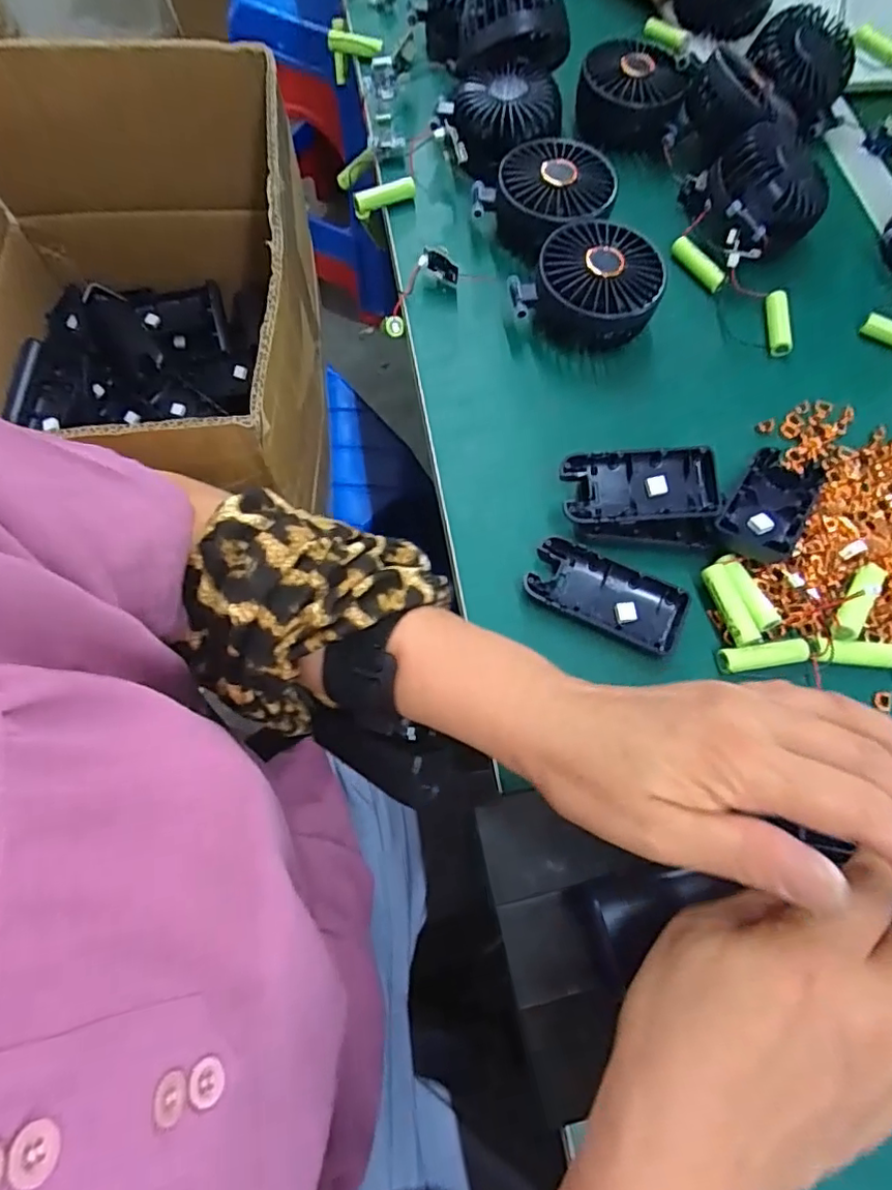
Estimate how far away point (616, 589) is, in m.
0.35
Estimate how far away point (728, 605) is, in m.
0.35
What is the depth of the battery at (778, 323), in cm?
43.7
